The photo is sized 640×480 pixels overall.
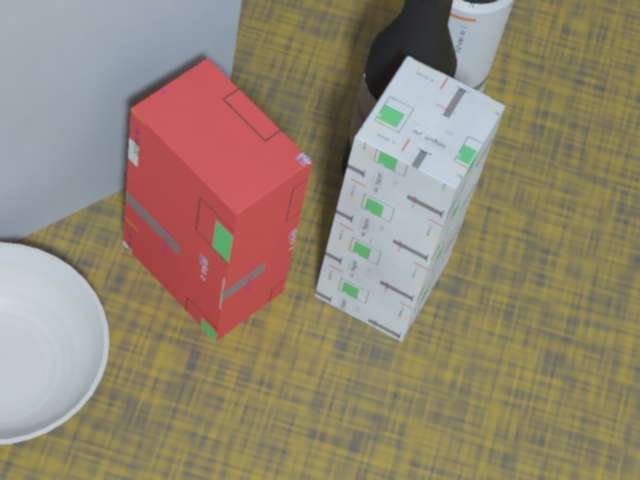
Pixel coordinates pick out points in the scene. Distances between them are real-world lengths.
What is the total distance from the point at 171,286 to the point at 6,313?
113mm

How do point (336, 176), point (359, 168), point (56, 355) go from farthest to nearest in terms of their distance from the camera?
point (336, 176), point (56, 355), point (359, 168)

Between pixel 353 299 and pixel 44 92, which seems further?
pixel 353 299

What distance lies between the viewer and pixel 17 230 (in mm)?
1258

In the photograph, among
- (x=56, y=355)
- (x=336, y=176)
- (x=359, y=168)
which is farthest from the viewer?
(x=336, y=176)

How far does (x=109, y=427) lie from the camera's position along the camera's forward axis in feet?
3.957

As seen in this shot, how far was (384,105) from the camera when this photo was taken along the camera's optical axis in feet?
3.663

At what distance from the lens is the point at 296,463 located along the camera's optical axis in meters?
1.210

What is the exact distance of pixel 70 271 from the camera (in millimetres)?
1215

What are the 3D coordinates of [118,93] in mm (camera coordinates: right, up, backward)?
(-132, 96, -1191)

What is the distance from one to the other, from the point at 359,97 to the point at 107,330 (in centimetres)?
23.7

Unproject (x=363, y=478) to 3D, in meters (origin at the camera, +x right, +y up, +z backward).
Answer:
(0.029, -0.159, -1.210)

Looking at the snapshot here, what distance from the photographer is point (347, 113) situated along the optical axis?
1358 millimetres

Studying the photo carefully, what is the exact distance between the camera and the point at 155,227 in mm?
1213

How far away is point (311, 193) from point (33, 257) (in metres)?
0.215

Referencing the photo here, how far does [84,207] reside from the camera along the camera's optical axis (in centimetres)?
128.9

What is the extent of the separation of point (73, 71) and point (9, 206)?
0.132 metres

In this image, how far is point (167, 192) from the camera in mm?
1164

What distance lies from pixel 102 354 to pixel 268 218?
0.481 ft

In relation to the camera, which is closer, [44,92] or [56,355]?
[44,92]

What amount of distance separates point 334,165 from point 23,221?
0.233 metres

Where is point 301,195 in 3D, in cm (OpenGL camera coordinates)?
(-1.2, 2.8, -116.0)
